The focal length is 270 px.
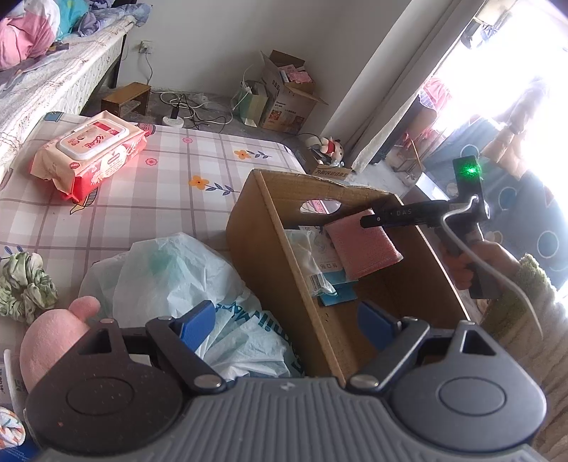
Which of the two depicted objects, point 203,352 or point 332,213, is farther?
point 332,213

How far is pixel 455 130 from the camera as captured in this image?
6.431ft

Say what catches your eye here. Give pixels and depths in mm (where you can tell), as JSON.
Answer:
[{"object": "pink plush toy", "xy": [53, 340]}, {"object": "green scrunchie", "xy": [25, 287]}, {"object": "white-teal plastic bag", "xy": [184, 284], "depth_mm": 183}, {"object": "box", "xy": [269, 248], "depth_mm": 270}, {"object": "cloth", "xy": [361, 245], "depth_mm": 391}]

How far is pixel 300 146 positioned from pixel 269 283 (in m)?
1.51

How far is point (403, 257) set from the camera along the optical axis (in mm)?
440

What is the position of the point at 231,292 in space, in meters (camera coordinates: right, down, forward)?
(-0.049, 0.043, 0.224)

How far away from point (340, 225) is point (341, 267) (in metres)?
0.07

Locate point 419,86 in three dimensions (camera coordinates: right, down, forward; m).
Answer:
(0.801, -0.945, 1.246)

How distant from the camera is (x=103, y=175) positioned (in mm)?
310

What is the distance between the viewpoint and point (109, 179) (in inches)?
13.30

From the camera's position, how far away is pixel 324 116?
61.58 inches

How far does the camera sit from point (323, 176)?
5.133ft

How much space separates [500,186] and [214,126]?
7.361 ft

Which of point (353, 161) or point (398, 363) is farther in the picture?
point (353, 161)

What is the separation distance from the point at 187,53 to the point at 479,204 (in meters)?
1.85

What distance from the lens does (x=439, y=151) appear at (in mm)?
2148

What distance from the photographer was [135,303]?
0.17 metres

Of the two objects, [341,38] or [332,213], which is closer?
[332,213]
